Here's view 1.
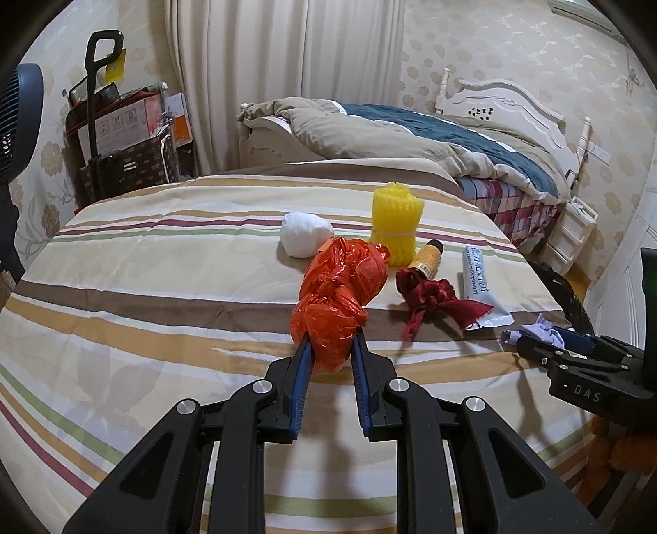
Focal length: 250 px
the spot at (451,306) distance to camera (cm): 18.1
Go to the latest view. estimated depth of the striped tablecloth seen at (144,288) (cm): 19.1
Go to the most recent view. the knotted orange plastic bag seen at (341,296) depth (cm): 11.9
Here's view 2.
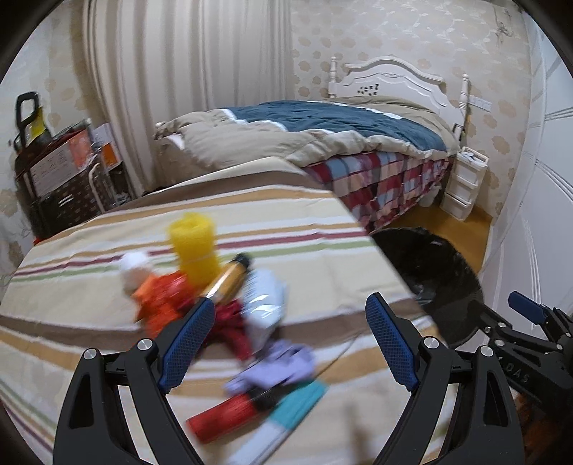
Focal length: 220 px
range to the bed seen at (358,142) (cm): 59.4
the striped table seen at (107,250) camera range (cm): 26.5
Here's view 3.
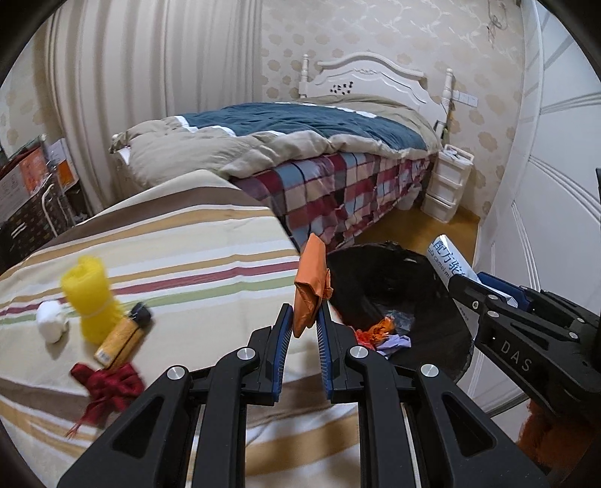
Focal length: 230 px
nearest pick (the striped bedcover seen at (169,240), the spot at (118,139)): striped bedcover seen at (169,240)
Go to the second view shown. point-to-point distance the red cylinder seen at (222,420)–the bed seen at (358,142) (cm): 69.1
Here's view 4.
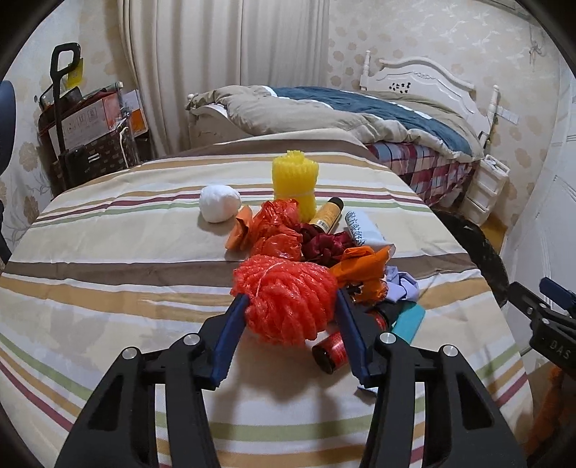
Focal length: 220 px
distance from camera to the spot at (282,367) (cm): 13.4
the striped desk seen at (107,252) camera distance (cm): 19.5
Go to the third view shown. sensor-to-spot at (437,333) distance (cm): 31.3
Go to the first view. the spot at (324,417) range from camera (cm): 13.3
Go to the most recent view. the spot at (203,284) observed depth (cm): 17.9
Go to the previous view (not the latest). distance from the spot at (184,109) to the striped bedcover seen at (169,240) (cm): 195.7
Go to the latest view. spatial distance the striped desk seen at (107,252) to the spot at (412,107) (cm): 213.3
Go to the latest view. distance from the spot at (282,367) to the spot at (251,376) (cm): 2.3
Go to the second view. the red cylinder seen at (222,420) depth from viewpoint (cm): 10.6
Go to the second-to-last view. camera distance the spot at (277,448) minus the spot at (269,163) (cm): -35.8
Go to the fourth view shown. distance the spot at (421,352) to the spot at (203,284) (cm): 16.8
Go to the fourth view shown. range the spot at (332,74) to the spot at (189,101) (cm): 175.4
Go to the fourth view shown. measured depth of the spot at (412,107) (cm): 143.1
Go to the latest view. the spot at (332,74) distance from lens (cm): 204.8
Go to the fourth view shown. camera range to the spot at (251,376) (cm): 12.7
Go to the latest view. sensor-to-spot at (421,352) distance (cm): 6.8
